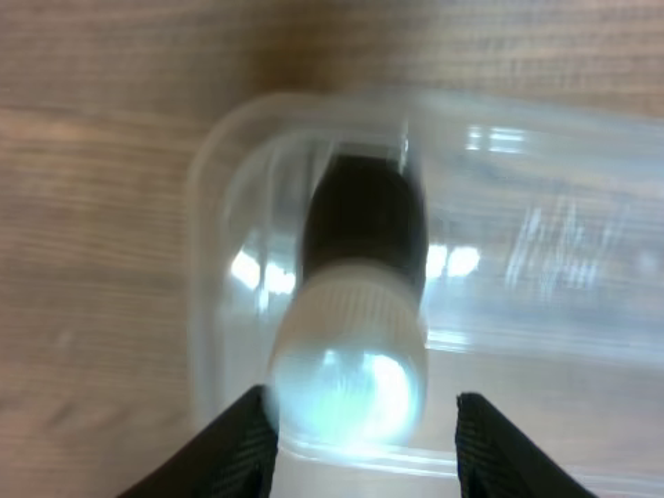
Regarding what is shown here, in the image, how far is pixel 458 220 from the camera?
0.611 ft

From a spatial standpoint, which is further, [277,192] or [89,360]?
[89,360]

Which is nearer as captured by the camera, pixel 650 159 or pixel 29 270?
pixel 650 159

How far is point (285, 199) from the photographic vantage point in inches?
7.47

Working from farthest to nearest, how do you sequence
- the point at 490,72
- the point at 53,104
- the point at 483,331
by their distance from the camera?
the point at 483,331 → the point at 53,104 → the point at 490,72

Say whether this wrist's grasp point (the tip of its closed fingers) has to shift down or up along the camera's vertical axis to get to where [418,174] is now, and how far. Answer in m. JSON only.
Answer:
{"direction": "up", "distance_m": 0.064}

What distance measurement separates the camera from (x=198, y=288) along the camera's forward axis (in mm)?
215

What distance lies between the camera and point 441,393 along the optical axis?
0.233m

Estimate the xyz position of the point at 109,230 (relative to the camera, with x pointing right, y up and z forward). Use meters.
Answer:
(-0.097, 0.008, 0.204)

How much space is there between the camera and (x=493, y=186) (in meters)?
0.178

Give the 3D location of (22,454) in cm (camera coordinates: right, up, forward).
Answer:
(-18.7, -12.5, 28.4)

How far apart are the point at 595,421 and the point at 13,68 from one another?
31.4 centimetres

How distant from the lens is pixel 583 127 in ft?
0.537

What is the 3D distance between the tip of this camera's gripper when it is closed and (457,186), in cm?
11.2

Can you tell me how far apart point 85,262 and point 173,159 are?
7.0cm

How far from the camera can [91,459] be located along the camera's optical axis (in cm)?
28.2

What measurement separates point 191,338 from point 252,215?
0.254ft

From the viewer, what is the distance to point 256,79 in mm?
168

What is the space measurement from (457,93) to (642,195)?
8.9cm

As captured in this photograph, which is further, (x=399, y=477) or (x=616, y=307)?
(x=399, y=477)

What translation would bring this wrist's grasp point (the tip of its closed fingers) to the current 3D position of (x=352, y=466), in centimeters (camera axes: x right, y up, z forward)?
(0.6, -9.6, 17.1)

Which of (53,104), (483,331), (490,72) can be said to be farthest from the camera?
(483,331)

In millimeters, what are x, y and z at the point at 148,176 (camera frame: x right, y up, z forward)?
(-75, 30, 191)

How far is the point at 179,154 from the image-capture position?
0.185m

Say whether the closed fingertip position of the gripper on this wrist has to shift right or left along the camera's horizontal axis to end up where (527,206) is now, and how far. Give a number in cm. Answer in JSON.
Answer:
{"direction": "right", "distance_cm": 7.5}

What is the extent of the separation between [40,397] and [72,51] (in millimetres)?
190

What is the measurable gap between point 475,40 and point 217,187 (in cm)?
11.4
